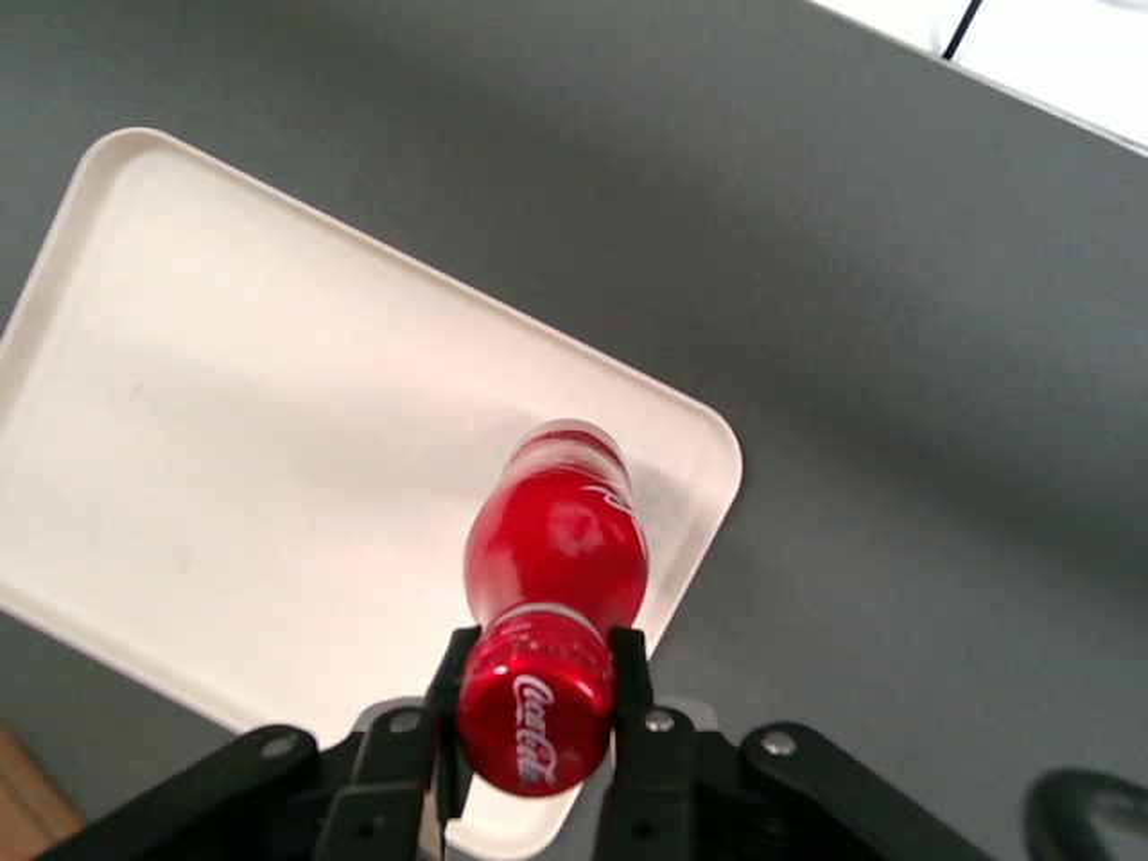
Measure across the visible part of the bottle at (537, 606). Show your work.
Real size ≈ 4.0 cm
Endpoints: (470, 604), (635, 611)
Size in pixels = √((635 − 470)² + (611 − 604)²) = 165 px
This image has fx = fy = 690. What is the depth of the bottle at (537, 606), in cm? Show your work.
Distance = focal length × real size / size in pixels = 690 × 4.0 / 165 = 16.7 cm
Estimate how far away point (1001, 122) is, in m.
0.329
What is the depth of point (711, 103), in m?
0.333
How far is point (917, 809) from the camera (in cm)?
8.8
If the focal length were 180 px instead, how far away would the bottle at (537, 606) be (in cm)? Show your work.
Distance = focal length × real size / size in pixels = 180 × 4.0 / 165 = 4.4 cm
